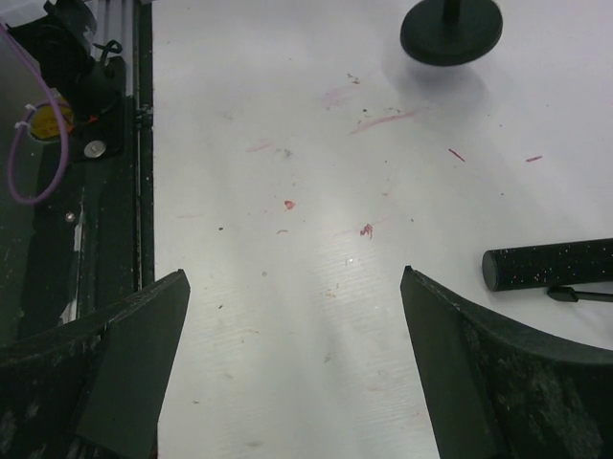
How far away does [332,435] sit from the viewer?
1.035 feet

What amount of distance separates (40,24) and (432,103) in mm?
456

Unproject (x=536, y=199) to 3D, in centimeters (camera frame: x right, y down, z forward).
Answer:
(24.4, -3.5, 40.0)

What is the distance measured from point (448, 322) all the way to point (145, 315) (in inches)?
3.40

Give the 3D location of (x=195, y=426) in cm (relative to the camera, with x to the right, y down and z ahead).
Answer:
(-10.0, 17.2, 33.0)

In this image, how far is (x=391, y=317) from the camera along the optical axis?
357mm

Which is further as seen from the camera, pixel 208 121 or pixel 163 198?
pixel 208 121

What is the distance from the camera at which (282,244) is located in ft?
1.33

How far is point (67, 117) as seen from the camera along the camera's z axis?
1.722ft

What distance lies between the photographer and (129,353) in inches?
3.94

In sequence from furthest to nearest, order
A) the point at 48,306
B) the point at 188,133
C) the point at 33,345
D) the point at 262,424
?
1. the point at 188,133
2. the point at 48,306
3. the point at 262,424
4. the point at 33,345

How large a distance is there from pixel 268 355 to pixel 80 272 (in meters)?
0.23

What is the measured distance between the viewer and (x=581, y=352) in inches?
2.71

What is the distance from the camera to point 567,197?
397 mm

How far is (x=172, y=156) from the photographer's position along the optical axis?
1.573ft

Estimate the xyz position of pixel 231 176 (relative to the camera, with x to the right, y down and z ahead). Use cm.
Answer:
(-9.4, -6.7, 45.5)

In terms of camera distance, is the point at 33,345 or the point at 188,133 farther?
the point at 188,133

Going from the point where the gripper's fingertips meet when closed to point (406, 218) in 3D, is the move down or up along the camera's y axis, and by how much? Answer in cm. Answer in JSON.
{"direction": "up", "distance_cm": 3.4}

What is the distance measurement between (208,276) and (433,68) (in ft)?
1.32

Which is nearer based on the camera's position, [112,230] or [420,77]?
[112,230]

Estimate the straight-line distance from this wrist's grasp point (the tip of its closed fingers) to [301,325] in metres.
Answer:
0.22

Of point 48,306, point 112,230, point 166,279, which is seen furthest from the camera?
point 112,230

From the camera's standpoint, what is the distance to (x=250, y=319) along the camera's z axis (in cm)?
37.0

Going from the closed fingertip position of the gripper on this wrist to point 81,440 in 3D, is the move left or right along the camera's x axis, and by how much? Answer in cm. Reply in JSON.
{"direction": "left", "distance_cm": 4.2}

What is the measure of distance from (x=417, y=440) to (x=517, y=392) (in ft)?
0.93

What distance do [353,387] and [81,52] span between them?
47.6 centimetres

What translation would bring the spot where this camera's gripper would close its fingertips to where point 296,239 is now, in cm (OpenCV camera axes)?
(-0.8, -1.1, 25.7)
